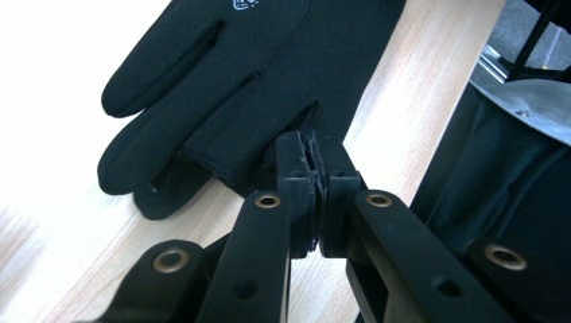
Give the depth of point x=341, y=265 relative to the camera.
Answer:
17.7 centimetres
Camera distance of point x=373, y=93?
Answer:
20.1 centimetres
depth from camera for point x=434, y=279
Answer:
5.2 centimetres
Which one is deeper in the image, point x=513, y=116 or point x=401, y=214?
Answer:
point x=513, y=116
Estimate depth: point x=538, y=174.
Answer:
21.9 centimetres
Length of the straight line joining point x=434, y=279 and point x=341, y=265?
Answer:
13.3 centimetres
